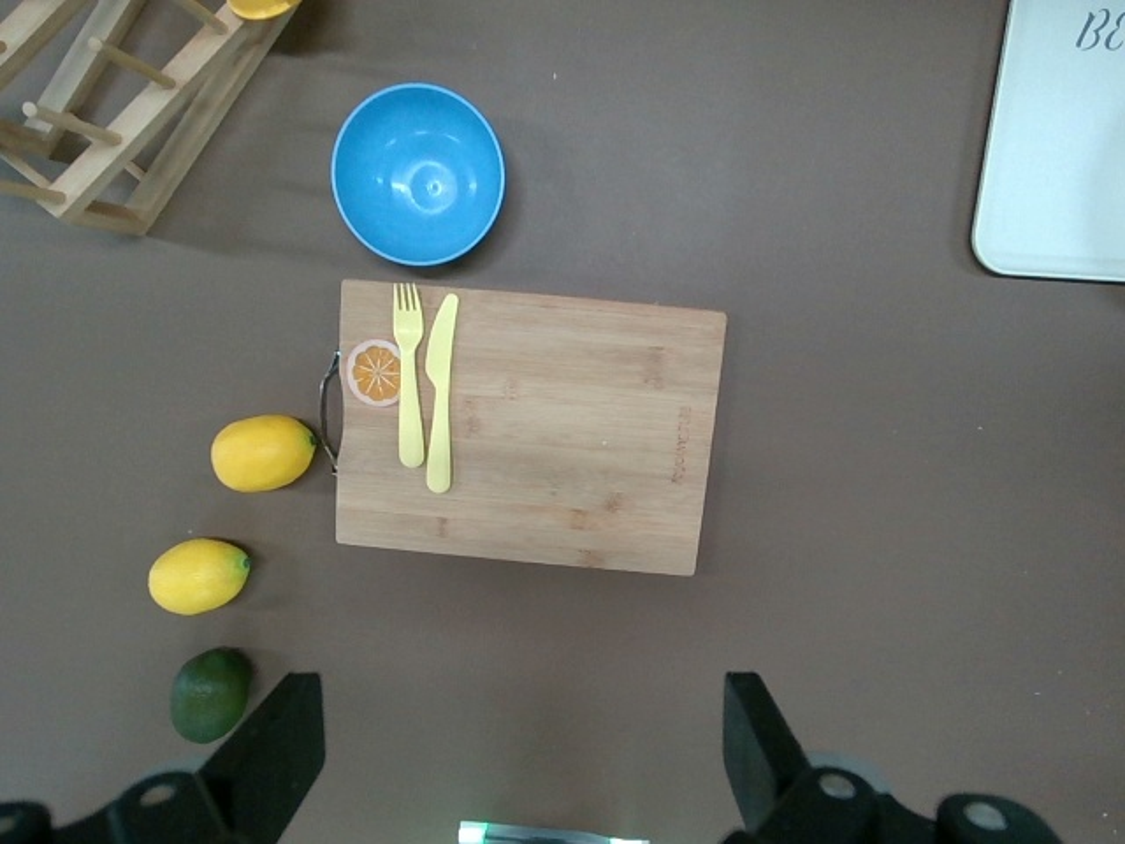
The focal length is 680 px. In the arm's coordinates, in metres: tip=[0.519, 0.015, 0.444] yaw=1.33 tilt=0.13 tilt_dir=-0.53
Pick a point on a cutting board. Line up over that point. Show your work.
Cutting board: pixel (584, 396)
Where the gripper would land: (574, 393)
Gap right in the picture ≈ 0.009 m
Gap up in the picture ≈ -0.003 m
Picture right, in the arm's axes = (cos(yaw), sin(yaw)) = (cos(1.33), sin(1.33)) = (0.238, 0.971)
Picture up, in the arm's axes = (-sin(yaw), cos(yaw)) = (-0.971, 0.238)
Move = gap right * picture right + gap up * picture up = 0.009 * (0.238, 0.971) + (-0.003) * (-0.971, 0.238) = (0.005, 0.008) m
New position = tip + move = (0.519, 0.015) + (0.005, 0.008) = (0.524, 0.023) m
Distance to move = sqrt(0.005^2 + 0.008^2) = 0.009 m
Lined up to begin with (within 0.02 m)? 0.009 < 0.02, so yes
